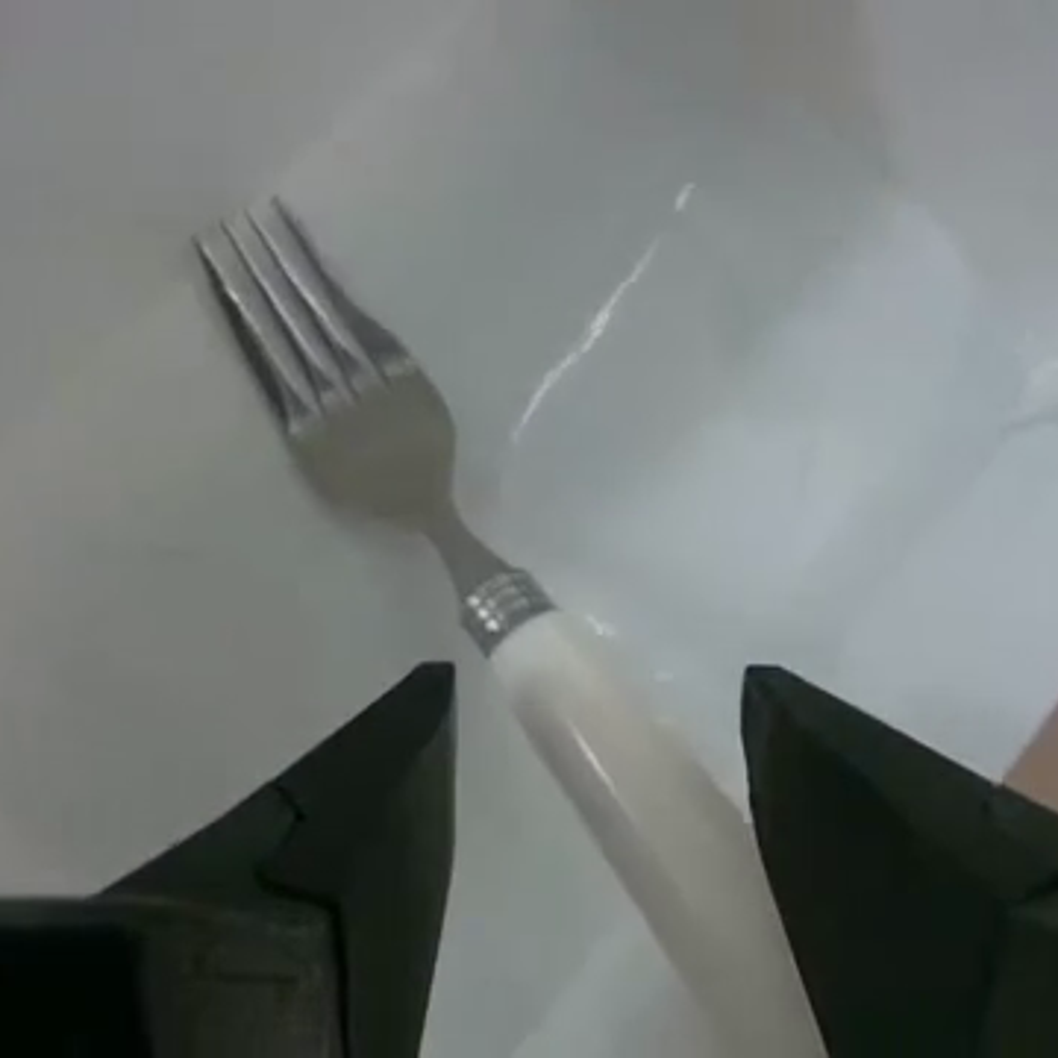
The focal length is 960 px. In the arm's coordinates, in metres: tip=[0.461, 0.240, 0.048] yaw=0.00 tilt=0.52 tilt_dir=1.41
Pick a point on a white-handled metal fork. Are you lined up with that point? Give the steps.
White-handled metal fork: at (362, 409)
Spot straight below the gripper: (555, 703)
Offset right in the image ≈ -0.031 m
Offset up in the image ≈ 0.047 m
Image right, in the arm's axes = (cos(yaw), sin(yaw)) = (cos(0.00), sin(0.00)) = (1.000, 0.000)
Image up, in the arm's axes = (-sin(yaw), cos(yaw)) = (0.000, 1.000)
Move = offset right * image right + offset up * image up = -0.031 * (1.000, 0.000) + 0.047 * (0.000, 1.000) = (-0.031, 0.047) m
Target = tip + move = (0.461, 0.240) + (-0.031, 0.047) = (0.430, 0.287) m
Length of the move = sqrt((-0.031)^2 + 0.047^2) = 0.056 m
Lined up (within 0.02 m)? 0.056 >= 0.02, so no
